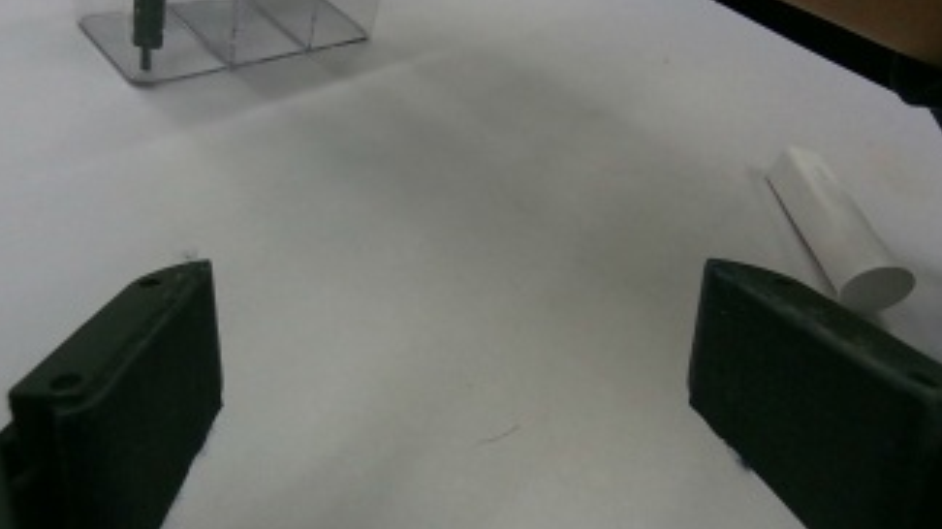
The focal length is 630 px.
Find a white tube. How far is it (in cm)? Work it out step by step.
Position in the image: (870, 283)
Edges: (812, 250), (860, 212)
Apparent span = √((860 - 812)² + (250 - 212)²) = 61 px
True span ≈ 2.5 cm
Depth = focal length × true span / apparent span = 630 × 2.5 / 61 = 25.8 cm
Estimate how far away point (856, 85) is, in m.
0.451
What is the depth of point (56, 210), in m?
0.199
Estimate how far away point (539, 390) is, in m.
0.196
